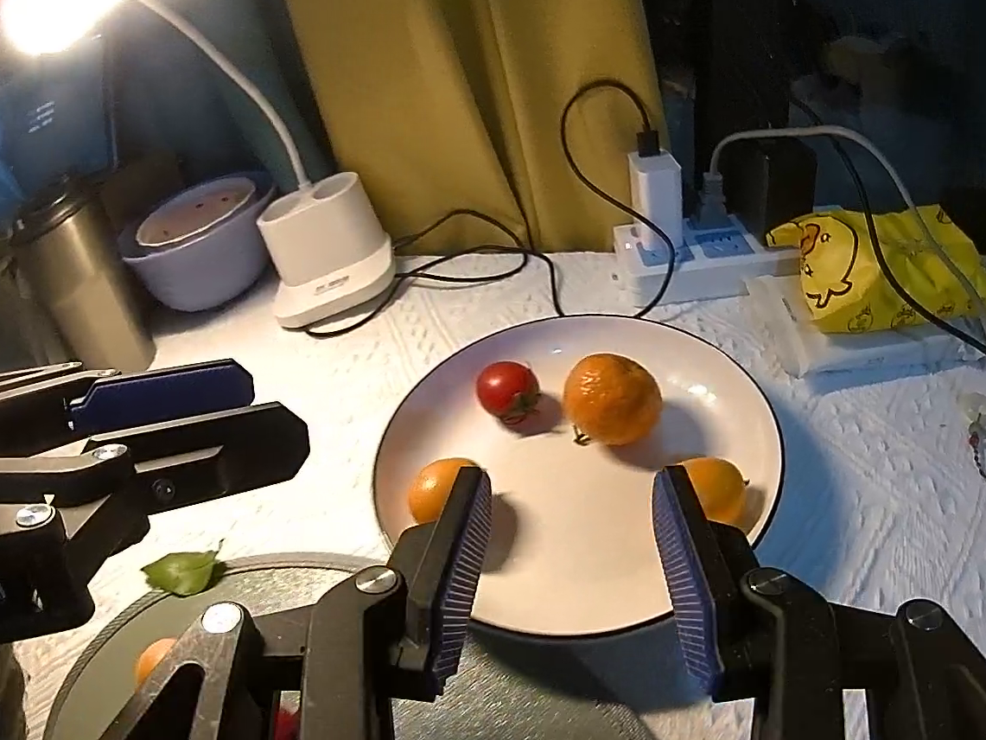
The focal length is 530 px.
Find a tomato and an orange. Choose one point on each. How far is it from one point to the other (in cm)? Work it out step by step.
Tomato: pixel (508, 389), depth ≈ 25.3 cm
Orange: pixel (613, 401), depth ≈ 22.5 cm
Difference in the image plane ≈ 4.8 cm
Depth difference = 25.3 − 22.5 = 2.8 cm
Distance = √(difference in the image plane² + depth difference²) = √(4.8² + 2.8²) = 5.6 cm
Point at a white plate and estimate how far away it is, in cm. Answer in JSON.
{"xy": [570, 561], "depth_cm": 20.3}
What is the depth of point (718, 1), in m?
0.317
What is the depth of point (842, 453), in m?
0.232
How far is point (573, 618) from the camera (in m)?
0.171
